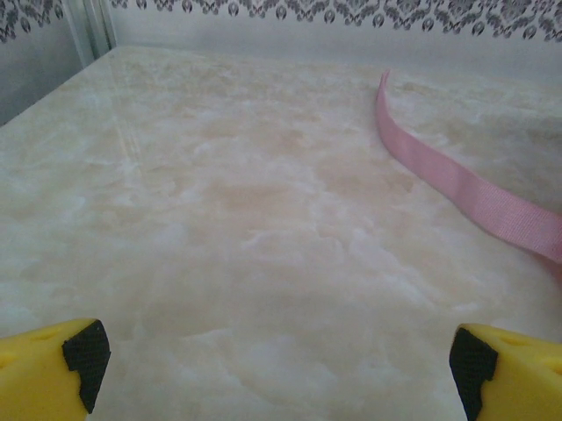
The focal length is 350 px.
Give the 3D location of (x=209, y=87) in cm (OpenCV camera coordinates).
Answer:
(-6.9, -13.2, 36.0)

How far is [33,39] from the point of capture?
377 mm

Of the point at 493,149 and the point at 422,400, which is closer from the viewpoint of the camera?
the point at 422,400

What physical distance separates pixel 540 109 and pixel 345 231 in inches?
11.61

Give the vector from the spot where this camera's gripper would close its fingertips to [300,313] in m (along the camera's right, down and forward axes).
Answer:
(0.012, 0.015, 0.076)

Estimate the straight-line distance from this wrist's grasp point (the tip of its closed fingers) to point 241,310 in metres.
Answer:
0.080

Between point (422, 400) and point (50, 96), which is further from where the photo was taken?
point (50, 96)

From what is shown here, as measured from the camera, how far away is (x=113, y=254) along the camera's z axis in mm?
193

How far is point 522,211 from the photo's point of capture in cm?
20.1

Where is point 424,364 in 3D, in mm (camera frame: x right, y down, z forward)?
(67, 68, 153)

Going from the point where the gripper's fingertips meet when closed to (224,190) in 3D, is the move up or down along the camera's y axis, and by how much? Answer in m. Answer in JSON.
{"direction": "up", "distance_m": 0.050}

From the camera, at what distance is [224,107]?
328mm

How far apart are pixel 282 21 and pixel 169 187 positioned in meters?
0.306

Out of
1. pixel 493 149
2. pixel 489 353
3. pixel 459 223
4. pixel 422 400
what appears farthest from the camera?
pixel 493 149

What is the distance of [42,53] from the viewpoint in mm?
387

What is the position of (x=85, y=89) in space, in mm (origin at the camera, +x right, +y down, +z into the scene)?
(-193, -127, 348)

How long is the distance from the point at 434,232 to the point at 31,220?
9.82 inches

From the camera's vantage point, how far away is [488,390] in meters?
0.079

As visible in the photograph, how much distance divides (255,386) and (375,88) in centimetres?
33.1

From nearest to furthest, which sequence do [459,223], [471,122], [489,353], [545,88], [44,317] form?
[489,353], [44,317], [459,223], [471,122], [545,88]

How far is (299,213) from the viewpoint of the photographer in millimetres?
222

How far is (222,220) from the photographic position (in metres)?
0.216

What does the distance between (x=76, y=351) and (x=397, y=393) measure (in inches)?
4.89

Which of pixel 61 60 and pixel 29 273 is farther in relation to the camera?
pixel 61 60

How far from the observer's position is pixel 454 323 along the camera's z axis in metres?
0.169

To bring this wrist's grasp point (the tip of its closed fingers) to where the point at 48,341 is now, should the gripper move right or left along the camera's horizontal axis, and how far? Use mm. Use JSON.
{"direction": "left", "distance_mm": 52}

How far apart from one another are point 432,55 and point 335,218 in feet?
1.096
